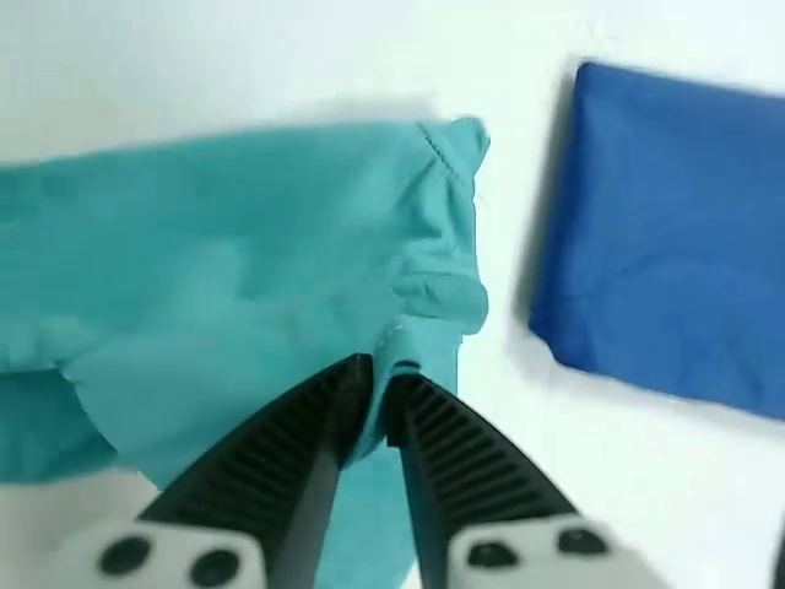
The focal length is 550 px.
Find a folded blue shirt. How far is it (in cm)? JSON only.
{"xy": [662, 234], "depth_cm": 24.7}
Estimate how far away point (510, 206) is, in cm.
26.3
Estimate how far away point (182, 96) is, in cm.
25.4
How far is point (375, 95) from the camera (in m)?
0.257
